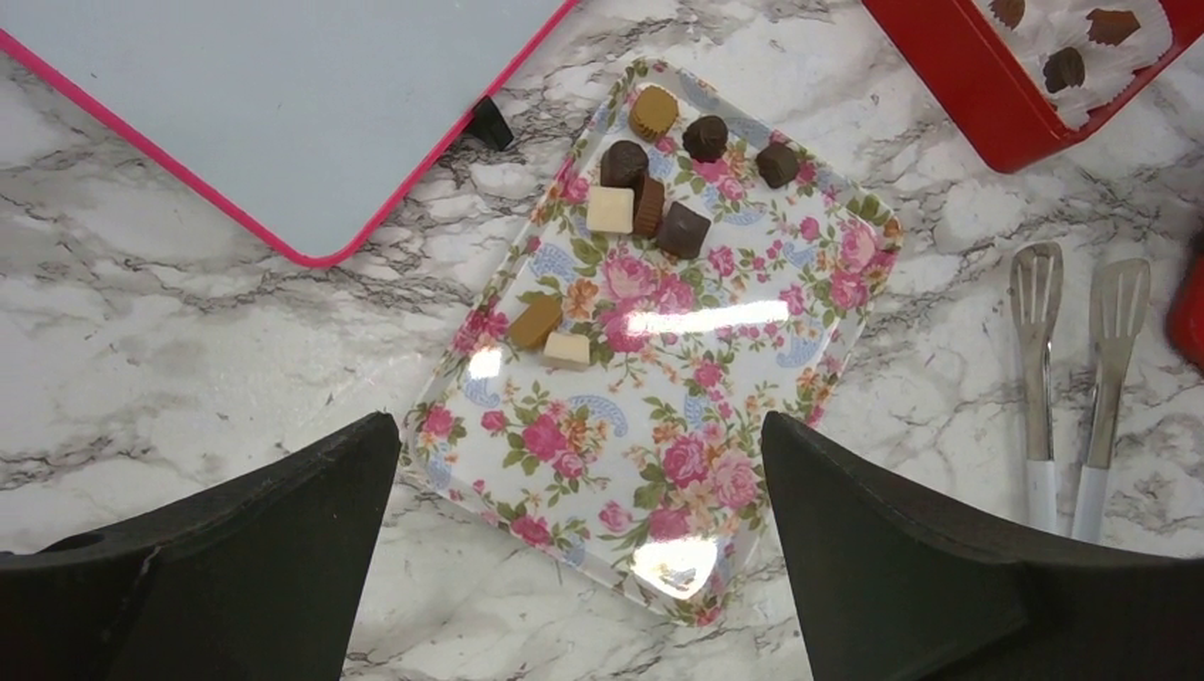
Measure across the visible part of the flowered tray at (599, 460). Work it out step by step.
Actual size ≈ 18.9 cm
Opposite edges: (510, 251), (774, 408)
Size in the image = √((774 - 510)² + (408 - 251)²) = 307 px
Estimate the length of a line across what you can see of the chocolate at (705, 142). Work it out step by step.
Actual size ≈ 2.7 cm
Opposite edges: (705, 117), (705, 162)
Size in the image = 162 - 117 = 45 px
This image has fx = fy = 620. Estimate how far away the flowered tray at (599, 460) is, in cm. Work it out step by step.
Distance = focal length × actual size / size in the image = 620 × 18.9 / 307 = 38.2 cm
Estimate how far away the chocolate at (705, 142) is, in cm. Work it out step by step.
Distance = focal length × actual size / size in the image = 620 × 2.7 / 45 = 37.2 cm
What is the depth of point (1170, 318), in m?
0.46
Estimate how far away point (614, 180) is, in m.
0.37
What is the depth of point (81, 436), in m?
0.32
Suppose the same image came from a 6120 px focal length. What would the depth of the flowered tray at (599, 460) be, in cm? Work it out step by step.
Distance = focal length × actual size / size in the image = 6120 × 18.9 / 307 = 376.8 cm
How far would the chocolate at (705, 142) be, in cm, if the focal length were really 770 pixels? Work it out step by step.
Distance = focal length × actual size / size in the image = 770 × 2.7 / 45 = 46.2 cm
